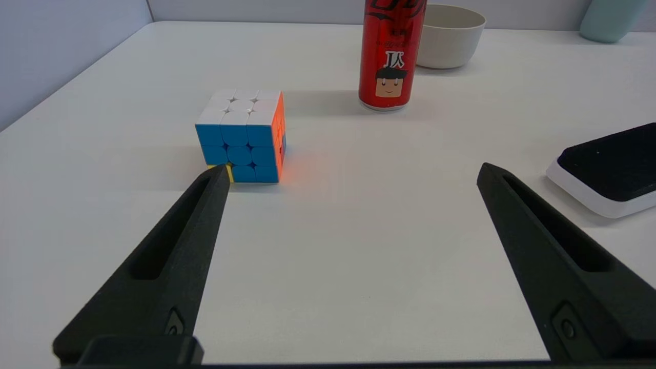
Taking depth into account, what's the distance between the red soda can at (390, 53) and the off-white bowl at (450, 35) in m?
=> 0.131 metres
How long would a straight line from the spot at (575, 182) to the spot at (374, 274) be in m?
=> 0.174 metres
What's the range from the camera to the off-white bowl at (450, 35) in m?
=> 0.397 metres
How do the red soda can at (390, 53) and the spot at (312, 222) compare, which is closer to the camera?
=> The spot at (312, 222)
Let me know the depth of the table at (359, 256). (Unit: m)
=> 0.217 metres
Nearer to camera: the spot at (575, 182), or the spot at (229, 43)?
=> The spot at (575, 182)
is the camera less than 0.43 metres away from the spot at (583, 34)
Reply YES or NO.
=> NO
